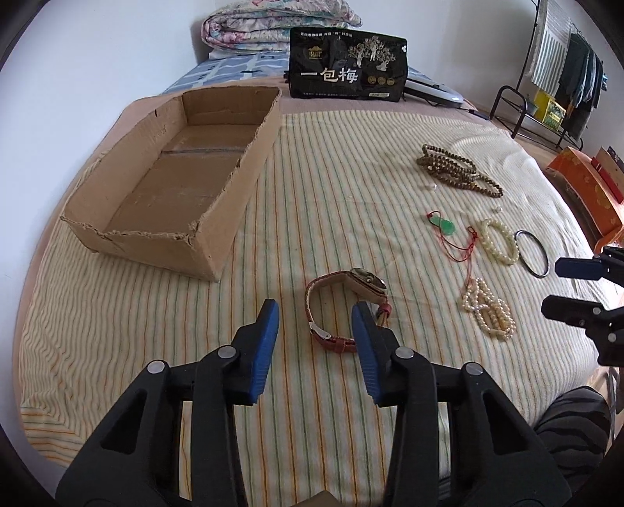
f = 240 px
How far is the black printed bag at pixel (346,64) from where the picture was taken? -> about 14.0 inches
From where this photo was taken, how far away is the empty cardboard box at pixel (218,218)? -> about 5.8 inches
Given the surface at (180,370) and the surface at (371,106), return the one closer to the camera. -> the surface at (180,370)
In three-dimensional space, how far apart are the surface at (180,370) and the empty cardboard box at pixel (218,218)? -> about 4.0 inches
At what distance from the camera does the surface at (241,295) appear? -> about 6.7 inches
Could you estimate how far the surface at (319,263) is from the camera? -> about 7.4 inches
Of the two, the surface at (163,125) and the surface at (138,364), which one is farther back? -> the surface at (163,125)
If I'm looking through this camera, how far away is the surface at (230,327)? -> about 6.1 inches
